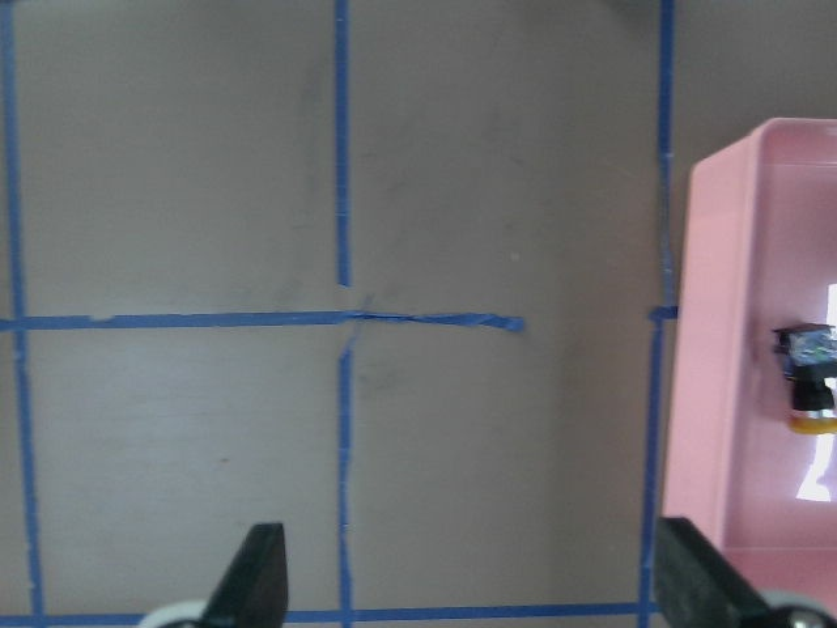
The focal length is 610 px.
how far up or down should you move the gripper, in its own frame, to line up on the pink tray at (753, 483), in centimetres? Down: 10.4cm
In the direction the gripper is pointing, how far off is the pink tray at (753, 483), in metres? Roughly 0.304m
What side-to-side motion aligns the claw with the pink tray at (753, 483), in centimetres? Right: 24.4cm
